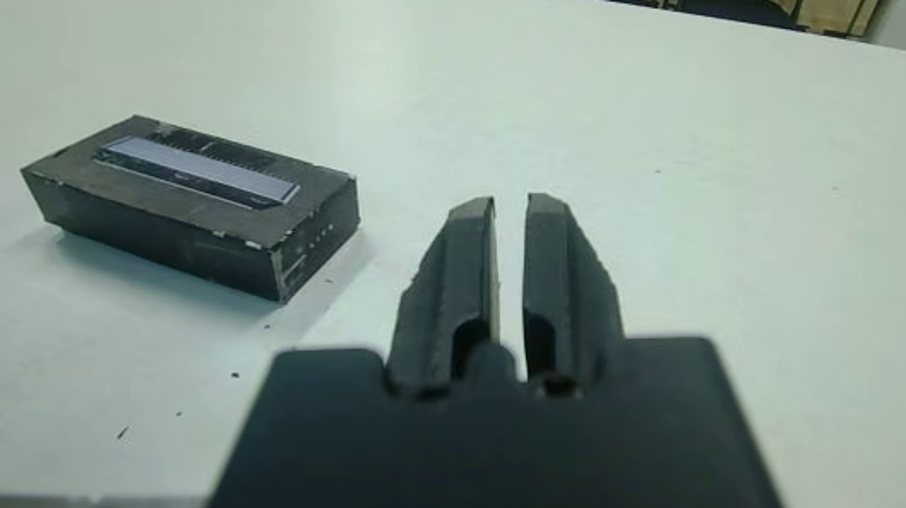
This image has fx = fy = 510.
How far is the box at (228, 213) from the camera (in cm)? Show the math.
Physical size ≈ 12.6 cm
Opposite edges: (41, 160), (339, 245)
Apparent size = √((339 - 41)² + (245 - 160)²) = 310 px
Distance from the camera = focal length · physical size / apparent size = 510 · 12.6 / 310 = 20.7 cm
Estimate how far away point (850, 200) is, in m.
0.292
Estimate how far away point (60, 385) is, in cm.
15.6
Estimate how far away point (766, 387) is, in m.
0.181
